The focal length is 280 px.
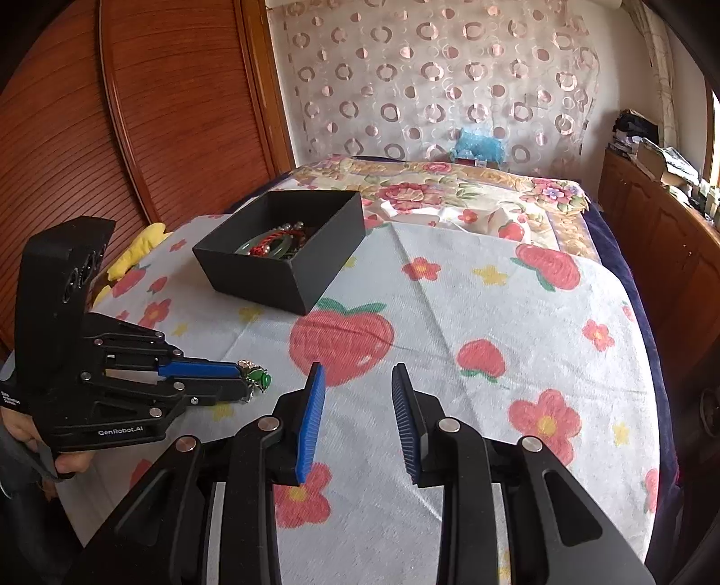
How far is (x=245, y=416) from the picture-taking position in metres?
0.165

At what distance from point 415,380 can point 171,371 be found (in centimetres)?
16.2

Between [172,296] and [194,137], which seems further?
[194,137]

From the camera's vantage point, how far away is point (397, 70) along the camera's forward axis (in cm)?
138.2

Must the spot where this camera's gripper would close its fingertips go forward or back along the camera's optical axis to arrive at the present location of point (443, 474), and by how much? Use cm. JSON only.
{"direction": "back", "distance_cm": 6.4}

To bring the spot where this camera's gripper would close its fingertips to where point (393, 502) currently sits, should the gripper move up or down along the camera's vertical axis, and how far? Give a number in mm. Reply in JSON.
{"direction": "down", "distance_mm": 69}

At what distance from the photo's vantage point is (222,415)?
0.545 feet

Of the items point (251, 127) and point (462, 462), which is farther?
point (251, 127)

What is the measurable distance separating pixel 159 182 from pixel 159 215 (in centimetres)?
12.2

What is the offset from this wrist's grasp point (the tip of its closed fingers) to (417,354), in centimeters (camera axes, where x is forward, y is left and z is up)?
(5.7, -4.0, 0.1)

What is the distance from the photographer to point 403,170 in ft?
3.964

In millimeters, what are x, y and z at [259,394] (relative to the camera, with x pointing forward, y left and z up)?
(177, 69, -63)

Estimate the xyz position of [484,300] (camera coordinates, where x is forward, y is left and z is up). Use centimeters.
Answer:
(21.3, -10.4, 0.2)

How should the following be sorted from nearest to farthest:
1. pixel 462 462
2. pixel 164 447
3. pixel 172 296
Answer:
pixel 462 462
pixel 164 447
pixel 172 296

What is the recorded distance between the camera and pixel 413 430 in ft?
0.254

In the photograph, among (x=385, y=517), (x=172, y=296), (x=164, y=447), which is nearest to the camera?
(x=385, y=517)

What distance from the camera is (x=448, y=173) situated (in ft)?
3.708

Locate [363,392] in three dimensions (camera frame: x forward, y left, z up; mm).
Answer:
(171, -3, -57)

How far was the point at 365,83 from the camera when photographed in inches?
59.99

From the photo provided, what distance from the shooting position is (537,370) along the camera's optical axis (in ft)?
0.525

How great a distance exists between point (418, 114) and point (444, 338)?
6.463 ft

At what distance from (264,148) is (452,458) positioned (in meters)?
1.450

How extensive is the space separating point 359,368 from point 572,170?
2.119 metres

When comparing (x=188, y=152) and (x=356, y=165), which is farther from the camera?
(x=356, y=165)

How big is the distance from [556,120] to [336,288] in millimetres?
1996

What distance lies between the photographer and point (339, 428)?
15.5 cm

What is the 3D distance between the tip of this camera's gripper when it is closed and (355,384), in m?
0.050
